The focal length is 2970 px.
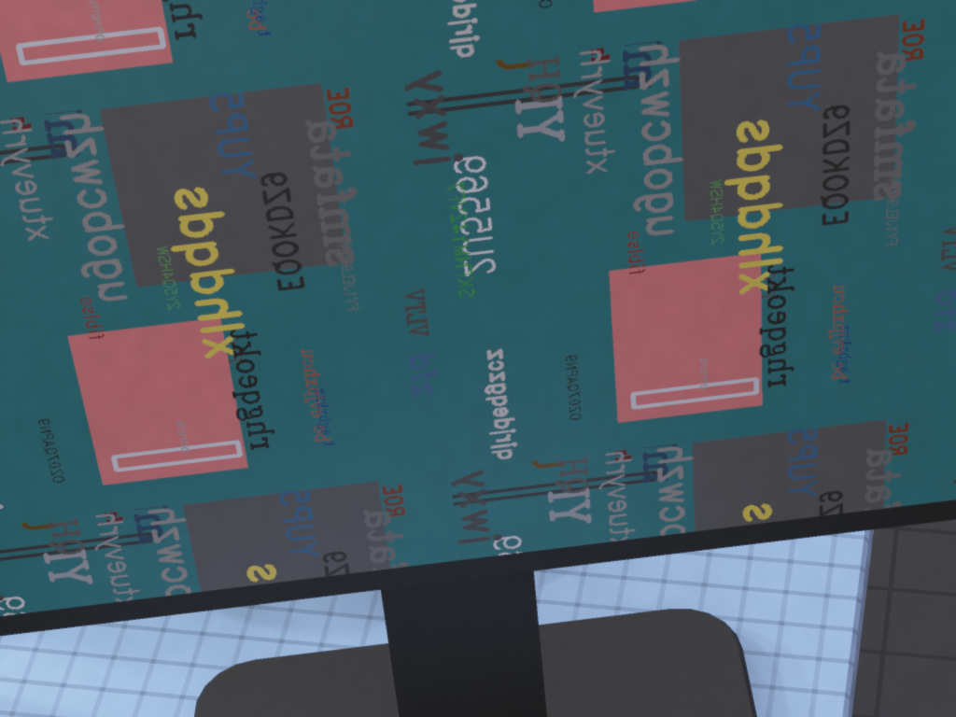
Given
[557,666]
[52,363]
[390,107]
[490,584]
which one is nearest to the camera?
[390,107]

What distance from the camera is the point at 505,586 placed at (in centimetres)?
106.4

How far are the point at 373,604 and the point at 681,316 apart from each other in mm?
306

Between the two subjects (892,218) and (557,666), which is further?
(557,666)

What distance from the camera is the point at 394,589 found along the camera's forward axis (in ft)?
3.47

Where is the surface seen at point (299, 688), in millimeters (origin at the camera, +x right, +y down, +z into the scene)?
(-71, 131, 1185)

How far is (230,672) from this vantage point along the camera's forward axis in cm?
119.3

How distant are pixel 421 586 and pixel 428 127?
0.722ft

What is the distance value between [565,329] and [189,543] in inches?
6.13

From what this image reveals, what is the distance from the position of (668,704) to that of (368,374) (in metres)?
0.26

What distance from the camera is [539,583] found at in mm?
1228

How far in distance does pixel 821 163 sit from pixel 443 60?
5.02 inches

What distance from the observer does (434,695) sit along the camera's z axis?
1102 mm

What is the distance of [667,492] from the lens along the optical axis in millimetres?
1023

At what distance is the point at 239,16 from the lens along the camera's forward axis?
86.4cm

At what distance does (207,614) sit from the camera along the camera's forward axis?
1.23 m

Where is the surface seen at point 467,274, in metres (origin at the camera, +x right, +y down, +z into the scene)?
(-0.003, -0.027, 0.943)

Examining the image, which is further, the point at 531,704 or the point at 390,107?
the point at 531,704

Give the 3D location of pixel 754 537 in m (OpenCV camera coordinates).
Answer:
(0.097, 0.063, 1.044)

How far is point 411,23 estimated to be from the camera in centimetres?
87.2

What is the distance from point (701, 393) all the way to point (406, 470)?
10.3 cm

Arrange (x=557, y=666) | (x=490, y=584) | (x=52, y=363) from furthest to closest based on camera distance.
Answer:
(x=557, y=666)
(x=490, y=584)
(x=52, y=363)
